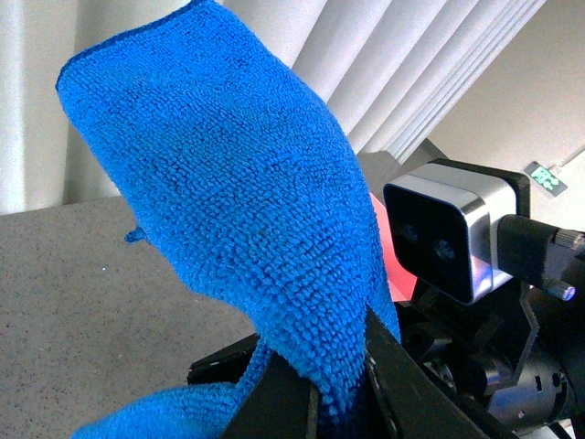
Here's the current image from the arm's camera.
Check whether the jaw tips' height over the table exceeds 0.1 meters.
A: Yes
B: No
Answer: A
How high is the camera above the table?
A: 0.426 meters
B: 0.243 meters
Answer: A
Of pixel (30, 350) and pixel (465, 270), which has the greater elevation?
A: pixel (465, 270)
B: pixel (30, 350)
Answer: A
